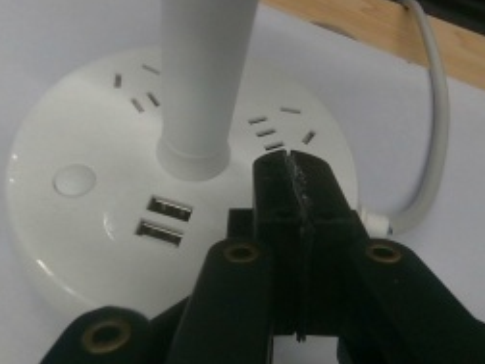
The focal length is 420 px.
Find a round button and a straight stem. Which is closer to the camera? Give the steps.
Round button: at (76, 178), depth ≈ 12.8 cm
Straight stem: at (210, 51), depth ≈ 9.9 cm
Compare the depths: 9.9 < 12.8
Closer to the camera: straight stem
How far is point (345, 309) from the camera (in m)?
0.07
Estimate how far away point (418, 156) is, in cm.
19.8
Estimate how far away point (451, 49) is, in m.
0.30
